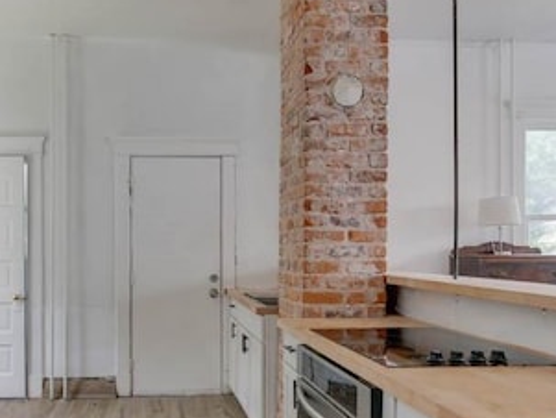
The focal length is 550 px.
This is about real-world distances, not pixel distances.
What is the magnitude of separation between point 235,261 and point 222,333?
2.02ft

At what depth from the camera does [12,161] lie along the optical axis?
167 inches

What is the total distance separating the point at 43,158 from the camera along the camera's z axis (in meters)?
4.31

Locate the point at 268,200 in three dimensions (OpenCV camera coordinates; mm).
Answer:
(-110, -65, 4795)

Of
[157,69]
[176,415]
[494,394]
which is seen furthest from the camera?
[157,69]

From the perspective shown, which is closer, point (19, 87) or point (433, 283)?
point (433, 283)

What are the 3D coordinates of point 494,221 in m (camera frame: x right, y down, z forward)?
(1.63, 0.11, 4.67)

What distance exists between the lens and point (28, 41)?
14.4 ft

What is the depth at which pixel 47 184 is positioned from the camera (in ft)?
14.0

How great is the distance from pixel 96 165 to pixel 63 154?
307 millimetres

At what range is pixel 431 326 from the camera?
8.19 feet

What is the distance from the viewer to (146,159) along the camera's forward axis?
4.54m

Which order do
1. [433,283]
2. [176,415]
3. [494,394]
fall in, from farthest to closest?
[176,415], [433,283], [494,394]

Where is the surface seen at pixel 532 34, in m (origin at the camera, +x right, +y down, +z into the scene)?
(2.02, -1.42, 5.06)

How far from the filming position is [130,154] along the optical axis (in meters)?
4.50

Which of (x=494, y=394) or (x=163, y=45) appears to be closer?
(x=494, y=394)

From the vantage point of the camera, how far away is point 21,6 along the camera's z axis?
3.75 meters

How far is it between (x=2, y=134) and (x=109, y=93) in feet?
3.17

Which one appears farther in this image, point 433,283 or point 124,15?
point 124,15

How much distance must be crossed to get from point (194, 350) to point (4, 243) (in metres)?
1.82

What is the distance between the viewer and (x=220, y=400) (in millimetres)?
4347

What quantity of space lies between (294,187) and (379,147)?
46 centimetres

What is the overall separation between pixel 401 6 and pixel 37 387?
4.10 meters
